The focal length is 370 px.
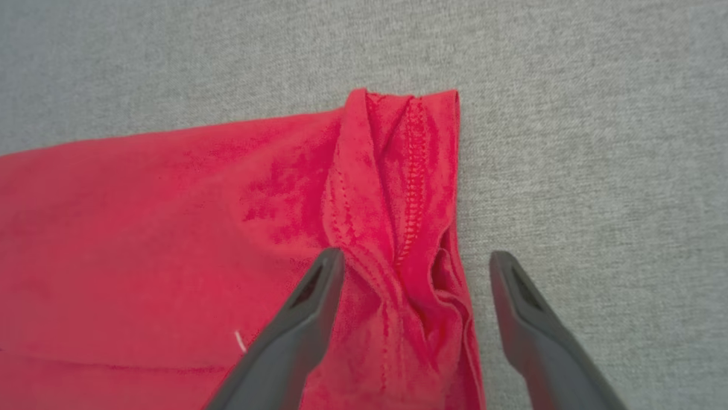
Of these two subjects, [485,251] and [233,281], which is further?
[233,281]

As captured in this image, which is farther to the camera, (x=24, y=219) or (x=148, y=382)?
(x=24, y=219)

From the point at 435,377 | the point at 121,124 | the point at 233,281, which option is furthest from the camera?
the point at 121,124

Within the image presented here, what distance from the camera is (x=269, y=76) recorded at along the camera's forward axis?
6.32 inches

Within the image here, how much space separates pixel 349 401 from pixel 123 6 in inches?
8.60

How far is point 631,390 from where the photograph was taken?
0.103 metres

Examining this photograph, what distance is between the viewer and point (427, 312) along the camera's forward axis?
12.0 cm

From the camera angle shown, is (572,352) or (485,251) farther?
(485,251)

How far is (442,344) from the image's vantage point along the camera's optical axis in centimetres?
11.6

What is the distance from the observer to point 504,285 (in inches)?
3.42

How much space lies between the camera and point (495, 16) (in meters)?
0.135

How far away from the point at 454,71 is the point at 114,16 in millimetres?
179

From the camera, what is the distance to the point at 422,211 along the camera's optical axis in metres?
0.126

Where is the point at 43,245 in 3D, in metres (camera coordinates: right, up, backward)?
(-0.150, -0.019, -0.181)

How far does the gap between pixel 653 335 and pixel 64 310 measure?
23.4 centimetres

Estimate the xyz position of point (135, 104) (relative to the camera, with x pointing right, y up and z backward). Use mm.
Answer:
(-105, 46, -181)

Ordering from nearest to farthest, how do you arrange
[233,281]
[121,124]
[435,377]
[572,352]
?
[572,352]
[435,377]
[233,281]
[121,124]

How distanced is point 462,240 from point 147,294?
0.130 metres

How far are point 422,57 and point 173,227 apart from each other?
0.121m

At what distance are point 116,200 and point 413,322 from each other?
5.56 inches

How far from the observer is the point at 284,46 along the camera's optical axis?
0.529ft

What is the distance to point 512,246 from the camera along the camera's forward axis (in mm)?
120

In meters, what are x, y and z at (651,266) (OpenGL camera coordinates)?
(0.091, -0.019, -0.106)
